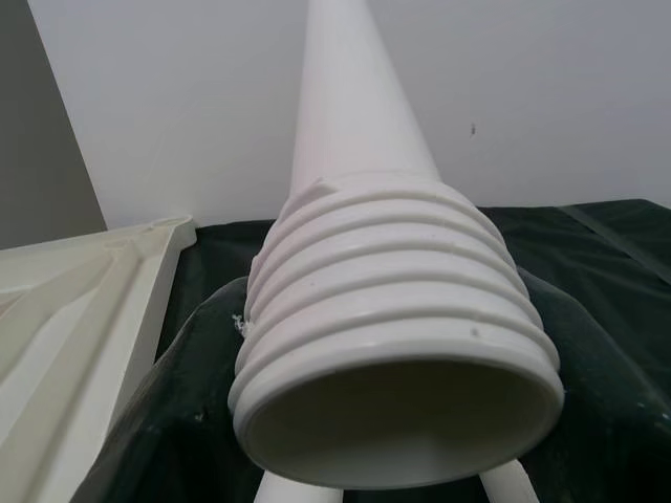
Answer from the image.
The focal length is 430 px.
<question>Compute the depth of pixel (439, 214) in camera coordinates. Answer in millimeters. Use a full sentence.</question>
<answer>Pixel (439, 214) is at a depth of 61 mm.</answer>
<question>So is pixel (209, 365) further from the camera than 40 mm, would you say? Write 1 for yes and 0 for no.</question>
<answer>1</answer>
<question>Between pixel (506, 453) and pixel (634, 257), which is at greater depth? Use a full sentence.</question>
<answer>From the camera's viewpoint, the farther of pixel (506, 453) and pixel (634, 257) is pixel (634, 257).</answer>
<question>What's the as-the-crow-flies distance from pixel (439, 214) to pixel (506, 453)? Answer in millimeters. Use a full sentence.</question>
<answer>A straight line from pixel (439, 214) to pixel (506, 453) would be 37 mm long.</answer>
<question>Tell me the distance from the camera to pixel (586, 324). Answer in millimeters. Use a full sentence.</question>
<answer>From the look of it, pixel (586, 324) is 65 mm from the camera.</answer>
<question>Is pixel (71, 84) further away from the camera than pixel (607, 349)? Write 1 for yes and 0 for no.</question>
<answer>1</answer>
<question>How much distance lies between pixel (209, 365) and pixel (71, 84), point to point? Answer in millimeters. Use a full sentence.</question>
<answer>The real-world distance between pixel (209, 365) and pixel (71, 84) is approximately 610 mm.</answer>
